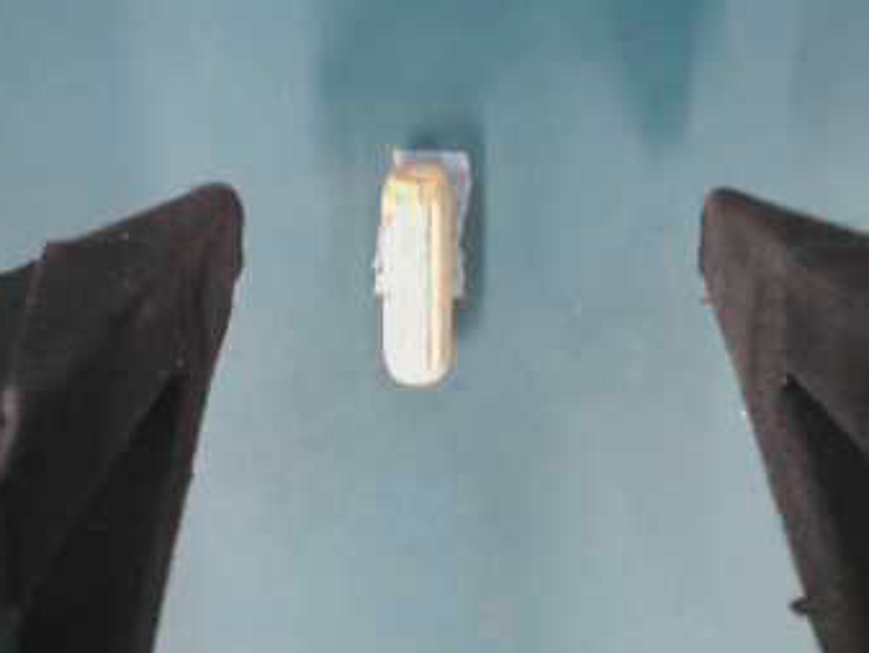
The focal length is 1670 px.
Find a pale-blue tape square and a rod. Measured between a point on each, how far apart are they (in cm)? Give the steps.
Pale-blue tape square: pixel (448, 201), depth ≈ 15.6 cm
Rod: pixel (417, 273), depth ≈ 15.8 cm
Difference across the image ≈ 0.7 cm
Depth difference = 15.8 − 15.6 = 0.2 cm
Distance = √(difference across the image² + depth difference²) = √(0.7² + 0.2²) = 0.7 cm
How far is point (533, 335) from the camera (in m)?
0.168
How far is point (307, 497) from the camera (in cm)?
17.5
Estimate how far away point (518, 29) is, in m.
0.157
